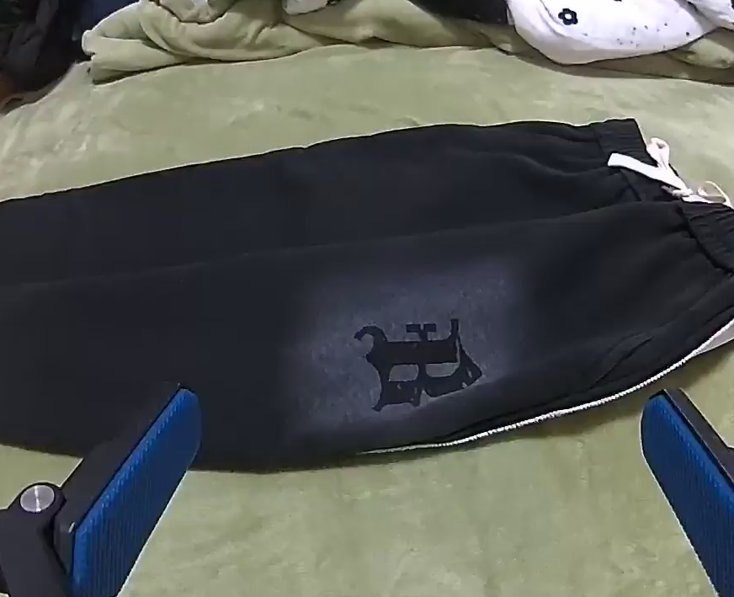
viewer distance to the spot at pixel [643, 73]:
614 mm
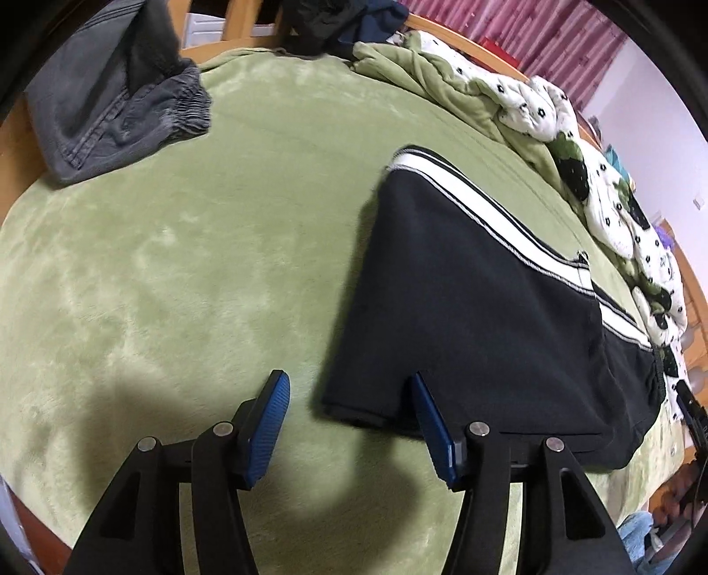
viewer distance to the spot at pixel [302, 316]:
137 mm
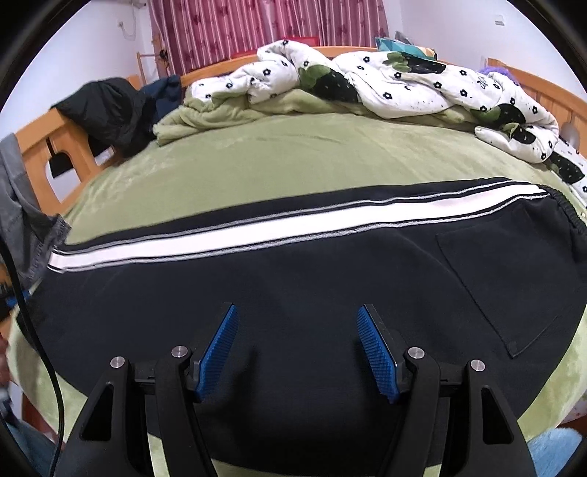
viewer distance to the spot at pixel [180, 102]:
793 mm
